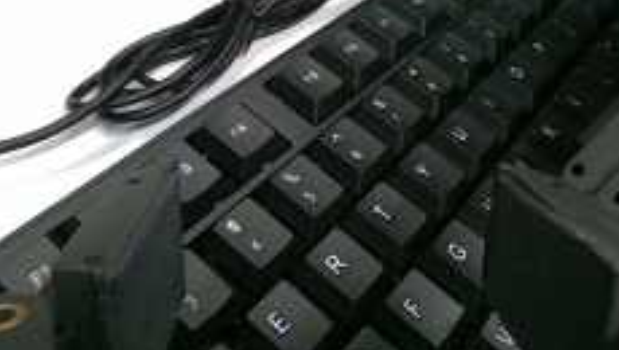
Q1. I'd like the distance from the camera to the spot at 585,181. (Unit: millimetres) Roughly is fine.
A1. Around 145 millimetres.

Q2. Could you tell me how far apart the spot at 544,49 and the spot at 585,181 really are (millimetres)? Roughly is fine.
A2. approx 66 millimetres

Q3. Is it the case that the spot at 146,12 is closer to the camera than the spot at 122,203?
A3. no

